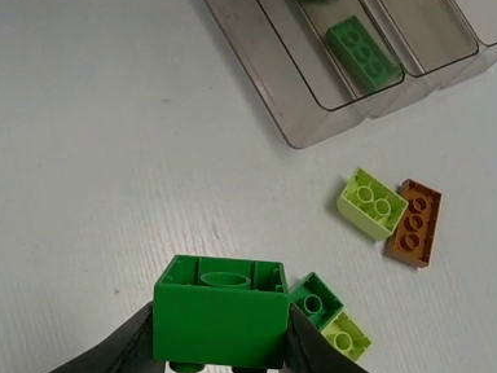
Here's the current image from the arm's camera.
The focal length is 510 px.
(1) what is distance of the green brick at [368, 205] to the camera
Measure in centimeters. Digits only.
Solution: 37.7
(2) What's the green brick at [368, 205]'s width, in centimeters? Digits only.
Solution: 4.7
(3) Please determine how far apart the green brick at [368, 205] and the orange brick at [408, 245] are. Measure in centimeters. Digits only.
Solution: 4.3
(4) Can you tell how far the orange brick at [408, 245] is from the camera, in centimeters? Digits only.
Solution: 38.1
